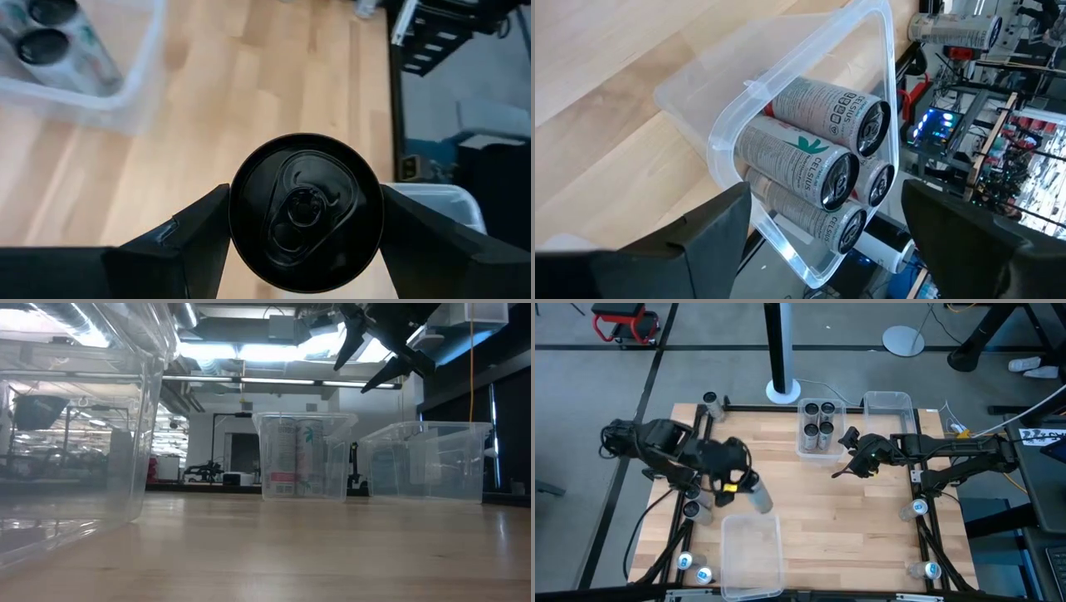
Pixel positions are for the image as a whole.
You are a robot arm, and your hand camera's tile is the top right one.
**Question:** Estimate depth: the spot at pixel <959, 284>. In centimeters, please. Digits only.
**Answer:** 7.5

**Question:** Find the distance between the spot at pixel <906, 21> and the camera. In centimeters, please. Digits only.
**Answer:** 55.3

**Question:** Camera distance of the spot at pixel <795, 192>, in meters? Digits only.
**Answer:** 0.244

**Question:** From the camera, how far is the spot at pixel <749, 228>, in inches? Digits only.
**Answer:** 16.1

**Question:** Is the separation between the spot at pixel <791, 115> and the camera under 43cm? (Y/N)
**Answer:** Y

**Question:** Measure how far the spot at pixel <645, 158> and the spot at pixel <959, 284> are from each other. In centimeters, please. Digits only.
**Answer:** 26.8

